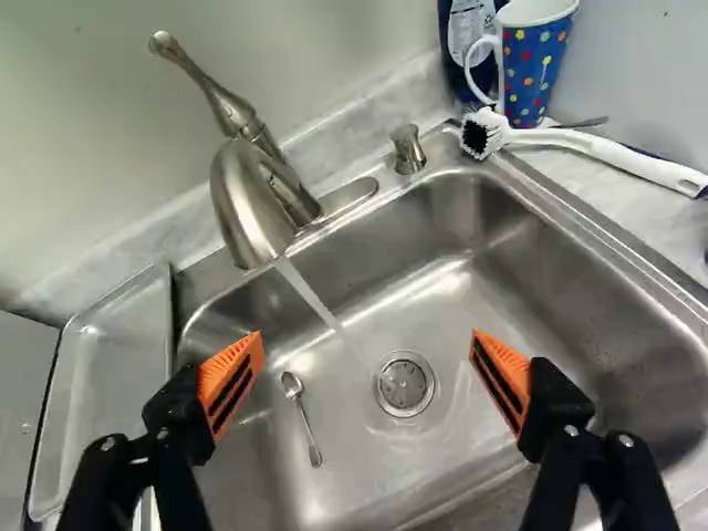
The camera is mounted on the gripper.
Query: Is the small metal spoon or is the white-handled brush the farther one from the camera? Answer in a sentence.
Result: In this photo, of the small metal spoon and the white-handled brush, the more distant one is the small metal spoon.
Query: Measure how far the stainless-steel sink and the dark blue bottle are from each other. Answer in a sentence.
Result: Taking depth into account, the stainless-steel sink and the dark blue bottle are 37.5 centimetres apart.
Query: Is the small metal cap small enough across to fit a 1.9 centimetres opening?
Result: No.
